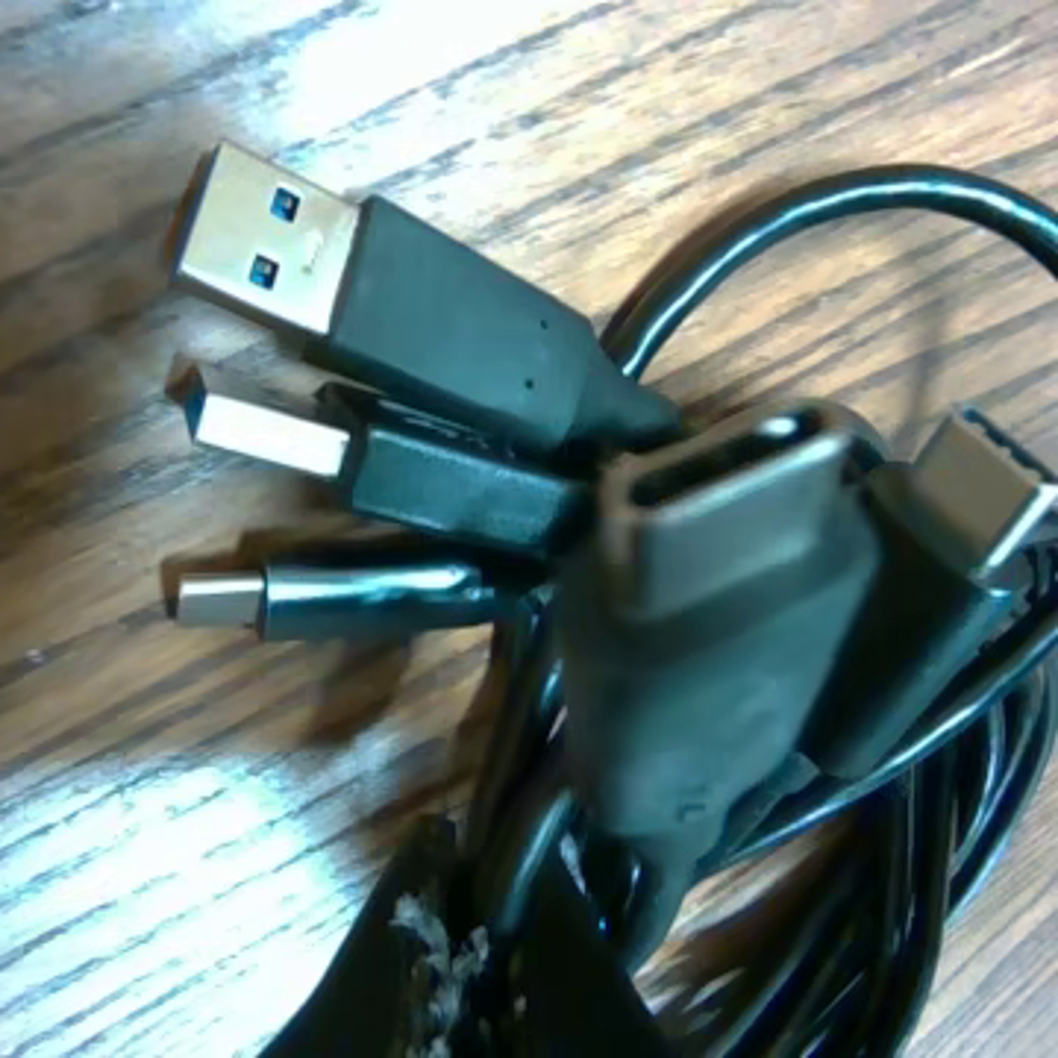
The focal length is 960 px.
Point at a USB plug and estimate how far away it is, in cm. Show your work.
Pixel: (412, 312)
Opposite edges: (392, 395), (465, 248)
Apparent span = √((465 − 392)² + (395 − 248)²) = 164 px
True span ≈ 1.4 cm
Depth = focal length × true span / apparent span = 960 × 1.4 / 164 = 8.2 cm
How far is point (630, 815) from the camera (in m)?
0.085
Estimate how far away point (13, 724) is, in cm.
8.8
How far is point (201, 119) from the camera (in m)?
0.078
